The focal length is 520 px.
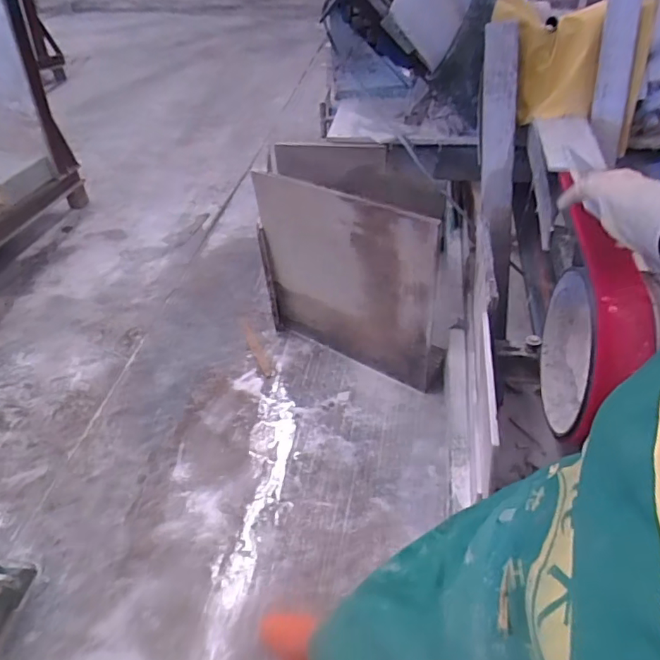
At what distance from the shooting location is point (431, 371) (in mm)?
1541

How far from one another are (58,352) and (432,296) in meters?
1.222

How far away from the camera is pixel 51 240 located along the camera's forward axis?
217.6 cm

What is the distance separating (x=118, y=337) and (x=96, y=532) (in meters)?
0.677

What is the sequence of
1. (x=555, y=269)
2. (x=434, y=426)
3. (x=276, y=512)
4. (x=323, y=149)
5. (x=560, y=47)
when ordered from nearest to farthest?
(x=560, y=47)
(x=555, y=269)
(x=276, y=512)
(x=434, y=426)
(x=323, y=149)

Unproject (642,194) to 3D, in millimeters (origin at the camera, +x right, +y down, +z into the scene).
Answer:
(331, -143, 553)

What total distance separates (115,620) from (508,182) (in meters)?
1.266

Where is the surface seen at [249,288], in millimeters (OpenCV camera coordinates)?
(-295, -155, 1923)

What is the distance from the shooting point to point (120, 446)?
4.737 feet

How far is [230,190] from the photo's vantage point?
2372 mm

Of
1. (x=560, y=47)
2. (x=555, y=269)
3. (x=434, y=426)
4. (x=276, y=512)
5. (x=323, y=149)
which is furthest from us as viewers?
(x=323, y=149)

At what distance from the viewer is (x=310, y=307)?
63.38 inches

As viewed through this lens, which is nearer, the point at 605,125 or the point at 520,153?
the point at 605,125

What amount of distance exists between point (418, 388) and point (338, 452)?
304 millimetres

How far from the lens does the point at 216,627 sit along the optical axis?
1.093 meters

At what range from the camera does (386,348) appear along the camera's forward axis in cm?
150.1

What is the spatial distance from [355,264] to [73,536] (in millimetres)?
968

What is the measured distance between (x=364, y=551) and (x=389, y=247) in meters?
0.709

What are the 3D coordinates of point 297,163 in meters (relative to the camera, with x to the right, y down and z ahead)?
(-0.118, -0.603, 1.884)

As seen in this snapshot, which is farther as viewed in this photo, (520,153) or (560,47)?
(520,153)

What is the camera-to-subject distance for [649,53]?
103.5 cm

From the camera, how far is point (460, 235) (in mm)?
1777
